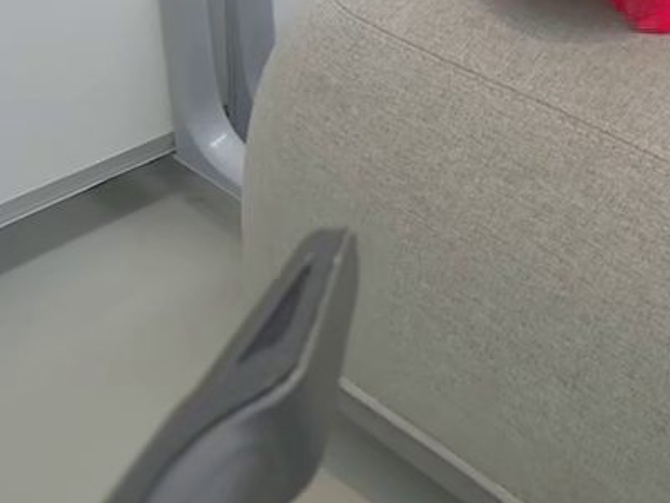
Tell me the distance from the camera to point (x=112, y=124).
A: 340 millimetres
B: 744 millimetres
Answer: B: 744 millimetres
I want to know how far point (x=39, y=411) is from the camera.
A: 329 millimetres
B: 650 millimetres
Answer: B: 650 millimetres
Compared to point (x=537, y=74), how much farther from the lens is point (x=147, y=264)?
A: 216 millimetres
B: 767 millimetres
C: 407 millimetres
Answer: C: 407 millimetres
Point (x=39, y=468) is it farther from camera than point (x=77, y=206)?
A: No
B: Yes
Answer: A: No
Let me know the depth of point (x=57, y=325).
A: 1559 millimetres
B: 488 millimetres
C: 1059 millimetres
D: 719 millimetres
Answer: D: 719 millimetres
What is the direct line distance between point (x=39, y=468) and point (x=57, y=325)?
A: 244 millimetres
B: 143 millimetres
Answer: B: 143 millimetres
